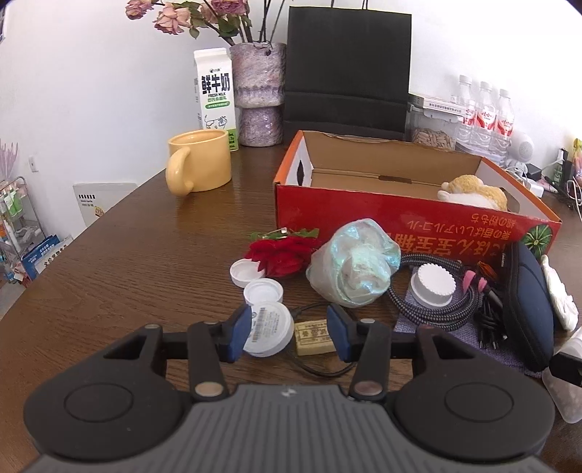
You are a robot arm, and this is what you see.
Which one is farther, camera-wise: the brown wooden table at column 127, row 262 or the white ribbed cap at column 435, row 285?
the brown wooden table
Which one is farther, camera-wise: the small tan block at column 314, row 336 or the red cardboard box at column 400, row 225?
the red cardboard box
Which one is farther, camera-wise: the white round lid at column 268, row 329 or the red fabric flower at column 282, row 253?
the red fabric flower
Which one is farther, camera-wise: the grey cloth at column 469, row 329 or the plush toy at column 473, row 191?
the plush toy
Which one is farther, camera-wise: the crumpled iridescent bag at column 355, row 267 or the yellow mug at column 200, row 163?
the yellow mug
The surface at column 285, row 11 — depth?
roughly 18.4 inches
